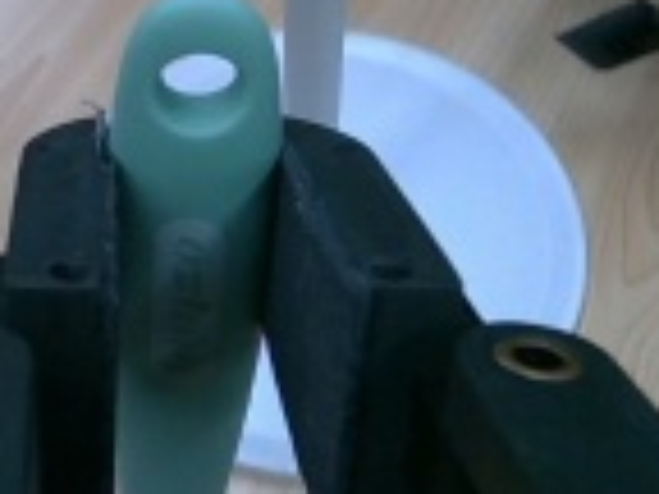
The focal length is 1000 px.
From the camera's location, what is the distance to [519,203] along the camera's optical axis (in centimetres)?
42.3

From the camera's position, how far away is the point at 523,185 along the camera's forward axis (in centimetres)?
42.8

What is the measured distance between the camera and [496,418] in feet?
0.229

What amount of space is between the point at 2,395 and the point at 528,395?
35mm

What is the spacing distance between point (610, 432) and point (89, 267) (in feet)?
0.124

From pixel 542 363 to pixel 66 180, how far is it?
1.69 inches

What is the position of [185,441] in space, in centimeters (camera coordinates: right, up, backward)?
(-1.9, -2.5, -13.1)

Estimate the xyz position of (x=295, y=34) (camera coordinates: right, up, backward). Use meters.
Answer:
(-0.011, 0.065, -0.306)

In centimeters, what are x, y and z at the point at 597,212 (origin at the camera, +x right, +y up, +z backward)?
(10.3, 1.5, -43.3)

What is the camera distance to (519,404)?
0.234ft

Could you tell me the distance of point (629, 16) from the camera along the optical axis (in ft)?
1.378

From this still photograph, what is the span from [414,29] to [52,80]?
6.77 inches

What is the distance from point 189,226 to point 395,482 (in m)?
0.030

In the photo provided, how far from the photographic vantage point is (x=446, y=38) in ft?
1.561

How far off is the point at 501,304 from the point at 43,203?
0.326 m

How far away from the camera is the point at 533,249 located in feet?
1.354

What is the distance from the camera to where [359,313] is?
0.080 meters

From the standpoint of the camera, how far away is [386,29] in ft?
1.567
